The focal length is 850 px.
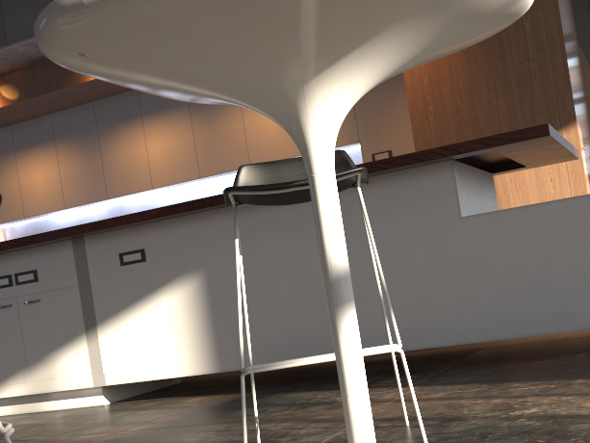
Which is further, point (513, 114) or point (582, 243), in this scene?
point (513, 114)

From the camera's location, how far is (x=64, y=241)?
181 inches

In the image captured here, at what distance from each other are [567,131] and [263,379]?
8.51ft

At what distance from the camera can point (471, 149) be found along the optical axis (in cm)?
360

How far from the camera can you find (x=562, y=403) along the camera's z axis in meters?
2.47

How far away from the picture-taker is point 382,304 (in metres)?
2.41

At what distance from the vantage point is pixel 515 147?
368 centimetres

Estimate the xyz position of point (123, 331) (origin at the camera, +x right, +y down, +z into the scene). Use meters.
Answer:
(-0.90, 0.58, 4.44)

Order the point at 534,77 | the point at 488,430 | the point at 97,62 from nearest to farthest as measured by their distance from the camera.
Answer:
the point at 97,62 → the point at 488,430 → the point at 534,77

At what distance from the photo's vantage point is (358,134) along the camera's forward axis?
22.2 feet

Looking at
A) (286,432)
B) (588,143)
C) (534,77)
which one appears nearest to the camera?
(286,432)

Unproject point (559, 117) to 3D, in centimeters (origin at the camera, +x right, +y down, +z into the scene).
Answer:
(171, -67, 560)

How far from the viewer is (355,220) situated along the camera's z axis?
3924mm

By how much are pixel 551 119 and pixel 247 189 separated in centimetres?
400

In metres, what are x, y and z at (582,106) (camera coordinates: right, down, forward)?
(2.06, -0.82, 6.22)

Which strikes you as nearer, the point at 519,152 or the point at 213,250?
the point at 519,152

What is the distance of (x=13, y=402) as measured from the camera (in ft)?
15.8

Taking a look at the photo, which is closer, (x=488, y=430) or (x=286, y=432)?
(x=488, y=430)

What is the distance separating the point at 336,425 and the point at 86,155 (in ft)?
18.5

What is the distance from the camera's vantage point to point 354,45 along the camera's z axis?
4.75 ft

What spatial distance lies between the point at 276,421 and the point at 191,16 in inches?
75.8

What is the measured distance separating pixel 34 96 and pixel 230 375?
3435 millimetres

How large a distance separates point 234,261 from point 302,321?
0.46 metres
